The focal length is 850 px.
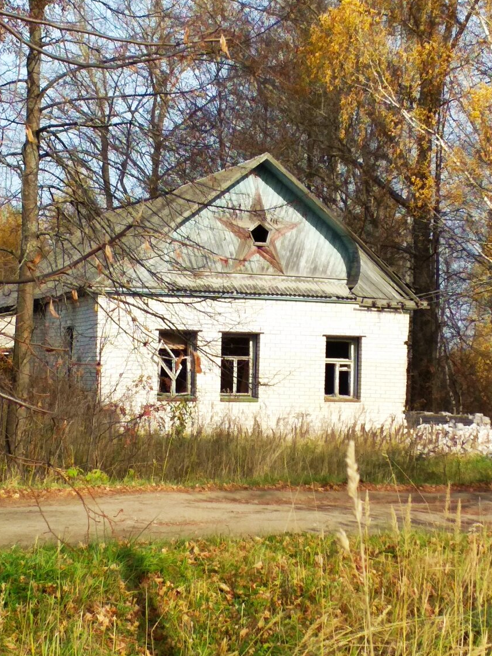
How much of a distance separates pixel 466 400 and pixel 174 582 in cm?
2791

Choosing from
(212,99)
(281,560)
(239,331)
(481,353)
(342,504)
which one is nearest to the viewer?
(281,560)

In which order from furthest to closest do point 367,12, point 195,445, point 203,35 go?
point 367,12
point 195,445
point 203,35

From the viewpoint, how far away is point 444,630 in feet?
15.8

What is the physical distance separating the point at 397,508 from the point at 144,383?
905 cm

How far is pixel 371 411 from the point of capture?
2153 cm

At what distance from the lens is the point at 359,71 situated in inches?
972

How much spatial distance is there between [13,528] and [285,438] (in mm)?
7231

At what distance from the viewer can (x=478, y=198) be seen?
2141 cm

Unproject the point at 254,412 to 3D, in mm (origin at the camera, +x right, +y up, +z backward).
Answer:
(194, -2026, -20337)

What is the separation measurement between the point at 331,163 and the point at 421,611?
25086mm

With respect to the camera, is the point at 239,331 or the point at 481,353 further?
the point at 481,353

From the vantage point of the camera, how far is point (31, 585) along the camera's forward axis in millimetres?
5930

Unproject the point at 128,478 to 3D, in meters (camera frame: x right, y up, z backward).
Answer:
(-1.64, -2.11, -11.91)

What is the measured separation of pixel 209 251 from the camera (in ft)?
23.9

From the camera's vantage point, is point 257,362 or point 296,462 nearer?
point 296,462

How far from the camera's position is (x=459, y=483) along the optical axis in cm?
1374

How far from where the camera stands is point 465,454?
16.6m

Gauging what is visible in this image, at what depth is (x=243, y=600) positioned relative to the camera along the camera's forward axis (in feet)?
20.3

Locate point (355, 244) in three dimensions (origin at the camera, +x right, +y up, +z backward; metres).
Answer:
(2.76, 2.11, -21.48)

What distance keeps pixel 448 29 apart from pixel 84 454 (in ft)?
61.6

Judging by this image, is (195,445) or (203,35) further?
(195,445)

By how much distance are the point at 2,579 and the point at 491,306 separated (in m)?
21.7
